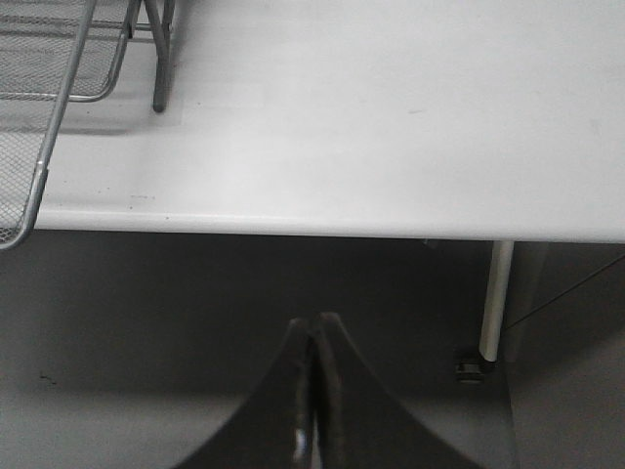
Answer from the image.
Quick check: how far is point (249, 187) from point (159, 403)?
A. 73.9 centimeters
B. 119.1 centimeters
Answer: A.
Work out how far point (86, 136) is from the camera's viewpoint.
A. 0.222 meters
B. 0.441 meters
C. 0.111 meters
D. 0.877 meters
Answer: B.
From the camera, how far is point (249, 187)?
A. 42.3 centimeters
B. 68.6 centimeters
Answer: A.
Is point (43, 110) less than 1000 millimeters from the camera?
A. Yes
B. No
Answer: A.
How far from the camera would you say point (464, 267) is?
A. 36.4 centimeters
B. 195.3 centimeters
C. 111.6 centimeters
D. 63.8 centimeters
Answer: C.
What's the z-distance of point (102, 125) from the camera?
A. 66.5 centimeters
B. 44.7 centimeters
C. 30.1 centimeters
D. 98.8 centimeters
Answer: B.
